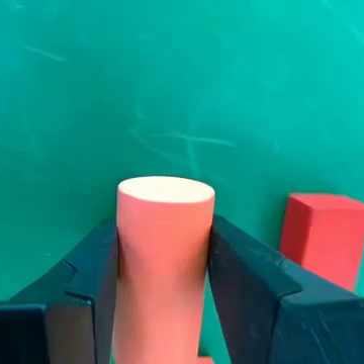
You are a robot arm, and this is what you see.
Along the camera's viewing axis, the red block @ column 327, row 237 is 0.122 m out.
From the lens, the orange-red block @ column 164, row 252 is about 0.091 m away.
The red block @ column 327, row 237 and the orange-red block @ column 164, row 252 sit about 0.063 m from each other.
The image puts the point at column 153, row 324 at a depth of 0.095 m.
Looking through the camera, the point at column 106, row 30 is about 0.105 m away.
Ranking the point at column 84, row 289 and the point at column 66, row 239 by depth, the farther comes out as the point at column 66, row 239.
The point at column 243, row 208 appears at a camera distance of 0.127 m.
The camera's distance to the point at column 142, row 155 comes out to 0.116 m.
